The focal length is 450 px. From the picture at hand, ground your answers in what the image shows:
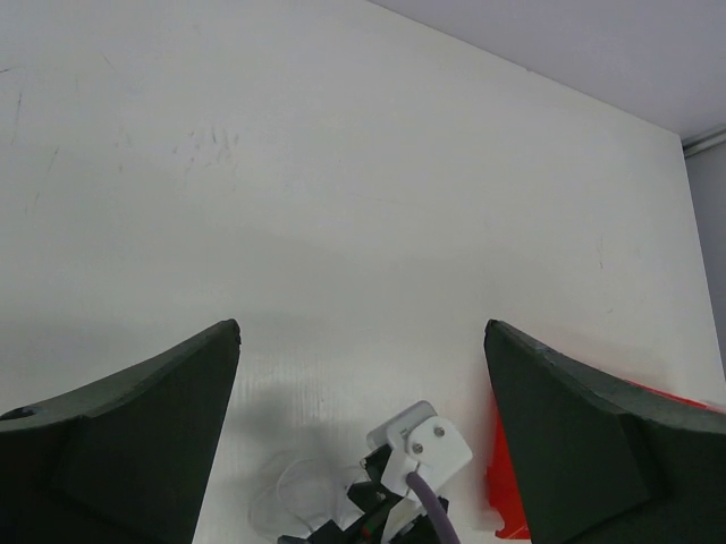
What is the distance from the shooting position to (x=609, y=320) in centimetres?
62.4

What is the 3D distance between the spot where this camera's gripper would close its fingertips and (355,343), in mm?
288

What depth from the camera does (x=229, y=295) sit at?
0.387 meters

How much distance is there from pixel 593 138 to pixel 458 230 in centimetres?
34.6

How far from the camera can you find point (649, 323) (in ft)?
2.190

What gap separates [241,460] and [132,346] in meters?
0.127

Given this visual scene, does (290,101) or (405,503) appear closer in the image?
(405,503)

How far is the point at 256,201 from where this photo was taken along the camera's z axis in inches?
16.37

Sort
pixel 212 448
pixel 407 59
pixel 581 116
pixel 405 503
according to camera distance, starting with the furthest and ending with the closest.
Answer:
pixel 581 116, pixel 407 59, pixel 405 503, pixel 212 448

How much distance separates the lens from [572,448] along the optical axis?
0.285 feet

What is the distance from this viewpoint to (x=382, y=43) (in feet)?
1.744

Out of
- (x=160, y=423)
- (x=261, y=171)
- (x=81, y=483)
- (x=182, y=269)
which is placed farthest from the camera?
(x=261, y=171)

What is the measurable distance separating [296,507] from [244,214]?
0.855ft

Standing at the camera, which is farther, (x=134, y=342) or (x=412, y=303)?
(x=412, y=303)

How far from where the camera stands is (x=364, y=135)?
1.610 feet

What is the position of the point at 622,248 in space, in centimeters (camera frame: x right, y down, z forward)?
(39.1, -4.6, 67.2)

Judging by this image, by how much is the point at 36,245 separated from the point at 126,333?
9.1 cm

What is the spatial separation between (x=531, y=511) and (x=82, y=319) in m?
0.339

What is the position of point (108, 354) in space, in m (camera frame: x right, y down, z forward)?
(-0.195, 0.057, 0.335)

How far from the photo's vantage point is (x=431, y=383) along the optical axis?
465 mm

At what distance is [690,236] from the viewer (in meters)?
0.776

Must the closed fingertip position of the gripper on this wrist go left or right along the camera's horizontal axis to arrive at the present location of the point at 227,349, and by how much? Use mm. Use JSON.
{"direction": "left", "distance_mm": 41}

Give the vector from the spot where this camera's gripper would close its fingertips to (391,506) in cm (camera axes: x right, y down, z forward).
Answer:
(1.7, 11.7, 11.2)

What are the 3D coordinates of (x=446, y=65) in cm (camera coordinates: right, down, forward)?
(10.5, -27.8, 57.5)

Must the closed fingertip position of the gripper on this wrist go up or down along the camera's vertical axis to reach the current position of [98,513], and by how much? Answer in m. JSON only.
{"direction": "down", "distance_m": 0.022}

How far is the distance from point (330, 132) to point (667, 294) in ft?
1.970

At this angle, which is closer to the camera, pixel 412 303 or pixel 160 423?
pixel 160 423
